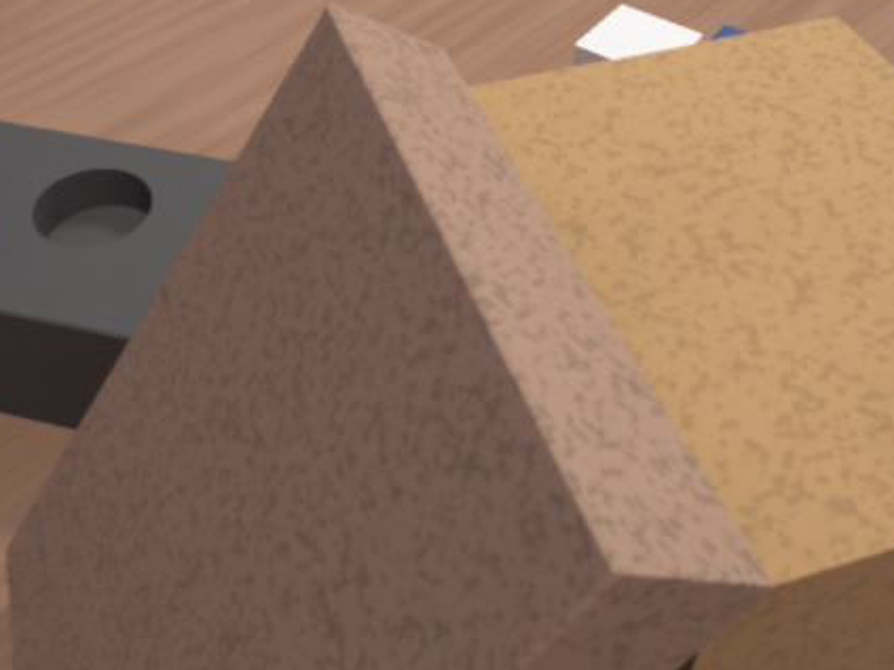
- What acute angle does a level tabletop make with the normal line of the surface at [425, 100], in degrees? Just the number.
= 57
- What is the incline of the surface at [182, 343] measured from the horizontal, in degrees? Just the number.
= 57
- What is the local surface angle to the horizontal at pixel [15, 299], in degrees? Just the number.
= 0
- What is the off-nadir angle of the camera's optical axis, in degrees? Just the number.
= 42
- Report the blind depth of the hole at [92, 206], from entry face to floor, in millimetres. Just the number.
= 10
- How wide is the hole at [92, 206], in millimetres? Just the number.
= 23
